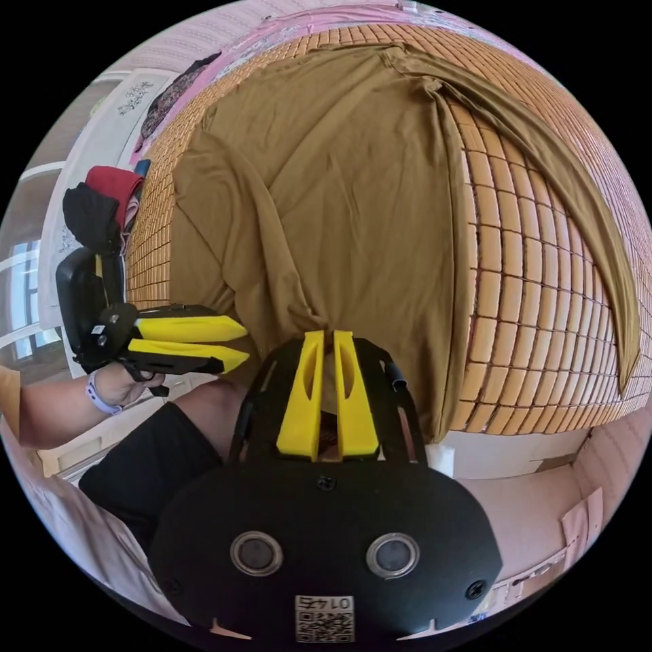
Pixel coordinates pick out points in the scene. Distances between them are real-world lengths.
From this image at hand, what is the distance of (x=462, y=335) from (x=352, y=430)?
12.8cm

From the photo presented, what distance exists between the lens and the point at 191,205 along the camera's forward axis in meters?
0.21

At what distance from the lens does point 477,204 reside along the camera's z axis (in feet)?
0.34

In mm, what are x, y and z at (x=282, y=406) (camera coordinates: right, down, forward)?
(-18, 29, 71)

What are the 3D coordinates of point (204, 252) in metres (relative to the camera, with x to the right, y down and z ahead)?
(-0.172, -0.111, 0.218)

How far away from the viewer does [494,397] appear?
12.9cm

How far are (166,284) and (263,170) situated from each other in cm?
27.4

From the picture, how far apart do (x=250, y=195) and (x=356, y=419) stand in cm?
23.6

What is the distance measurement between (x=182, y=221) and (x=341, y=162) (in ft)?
0.91

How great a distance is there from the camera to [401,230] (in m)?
0.13

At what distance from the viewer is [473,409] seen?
5.48 inches

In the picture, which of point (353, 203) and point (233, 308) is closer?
point (353, 203)

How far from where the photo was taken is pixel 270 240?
0.17 metres

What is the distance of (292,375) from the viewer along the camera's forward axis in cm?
8.5

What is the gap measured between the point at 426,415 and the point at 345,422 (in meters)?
0.13

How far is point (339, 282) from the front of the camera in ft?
0.53

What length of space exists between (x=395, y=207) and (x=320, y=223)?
67 millimetres

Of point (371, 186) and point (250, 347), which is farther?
point (250, 347)

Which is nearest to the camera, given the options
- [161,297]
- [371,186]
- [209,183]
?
[371,186]

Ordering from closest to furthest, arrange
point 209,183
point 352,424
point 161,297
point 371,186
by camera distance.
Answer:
point 352,424 → point 371,186 → point 209,183 → point 161,297

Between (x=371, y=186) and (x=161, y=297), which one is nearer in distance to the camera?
(x=371, y=186)

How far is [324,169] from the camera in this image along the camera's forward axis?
14.3 cm

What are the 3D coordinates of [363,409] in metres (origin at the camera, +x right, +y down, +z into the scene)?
(0.014, 0.030, 0.070)
